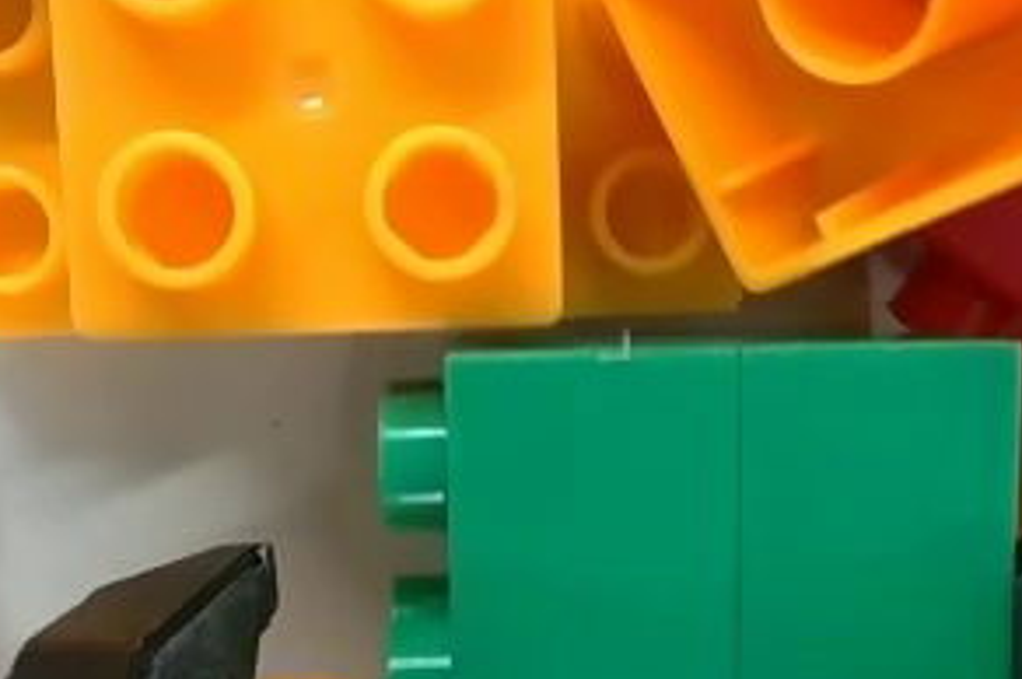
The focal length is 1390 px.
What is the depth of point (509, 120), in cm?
8.5
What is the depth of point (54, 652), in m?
0.080
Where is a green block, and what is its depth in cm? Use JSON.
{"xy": [880, 442], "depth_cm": 9.3}
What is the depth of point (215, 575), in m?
0.095
